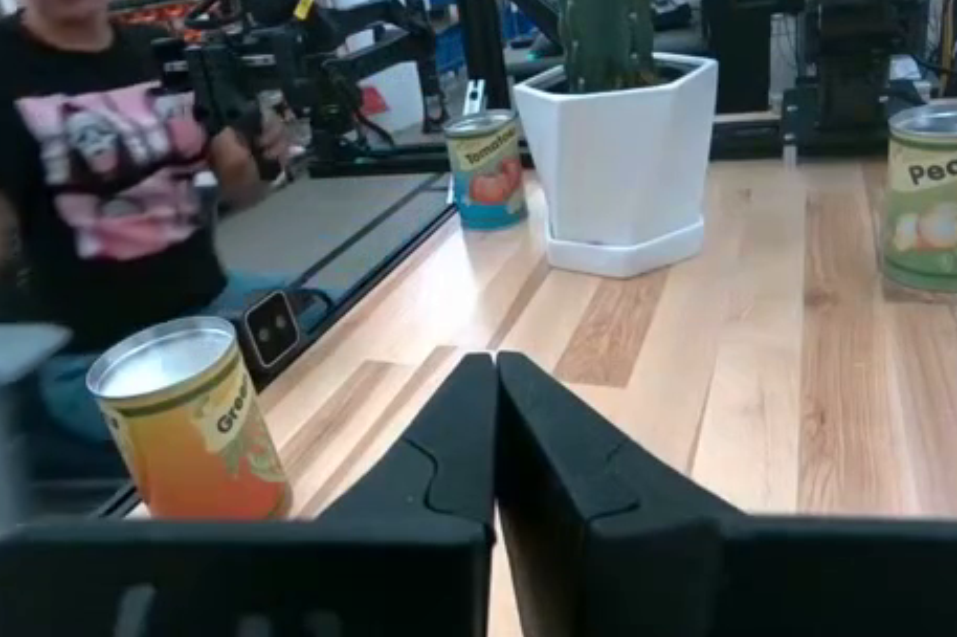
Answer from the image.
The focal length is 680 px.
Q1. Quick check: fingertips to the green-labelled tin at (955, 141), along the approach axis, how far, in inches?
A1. 11.2 inches

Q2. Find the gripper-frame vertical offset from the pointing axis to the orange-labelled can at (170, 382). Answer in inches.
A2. Down by 3.7 inches

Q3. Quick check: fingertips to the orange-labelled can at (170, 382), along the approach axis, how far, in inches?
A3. 6.4 inches

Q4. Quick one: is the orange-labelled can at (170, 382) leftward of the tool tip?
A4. Yep

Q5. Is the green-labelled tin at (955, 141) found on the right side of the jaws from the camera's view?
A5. Yep

